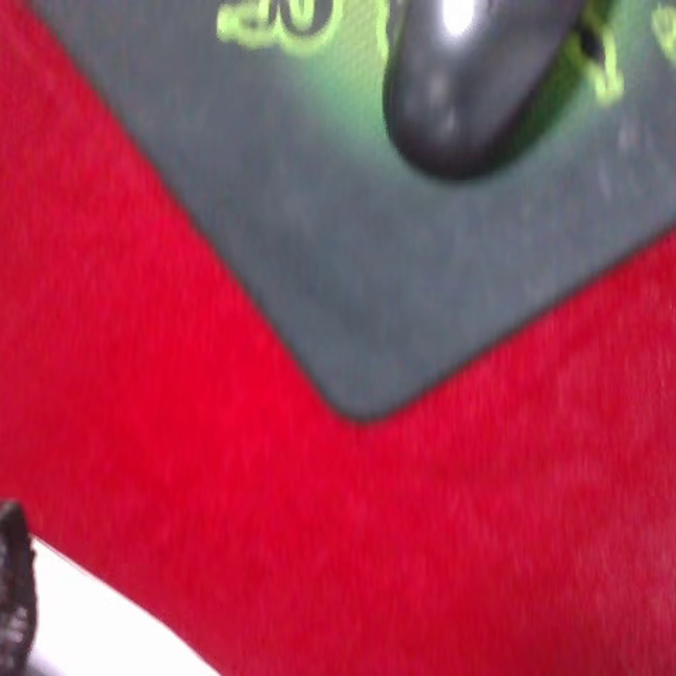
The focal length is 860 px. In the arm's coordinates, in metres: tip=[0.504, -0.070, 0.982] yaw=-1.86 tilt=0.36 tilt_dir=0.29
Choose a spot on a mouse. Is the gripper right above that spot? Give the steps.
Mouse: pixel (471, 62)
Where the gripper would land: (433, 361)
Gap right in the image ≈ 0.012 m
Gap up in the image ≈ 0.108 m
Image right, in the arm's axes = (cos(yaw), sin(yaw)) = (cos(-1.86), sin(-1.86)) = (-0.285, -0.958)
Image up, in the arm's axes = (-sin(yaw), cos(yaw)) = (0.958, -0.285)
Move = gap right × image right + gap up × image up = 0.012 × (-0.285, -0.958) + 0.108 × (0.958, -0.285) = (0.100, -0.042) m
New position = tip + move = (0.504, -0.070) + (0.100, -0.042) = (0.604, -0.112) m
Length of the move = √(0.100² + (-0.042)²) = 0.108 m
Lined up (within 0.02 m)? 0.108 ≥ 0.02, so no
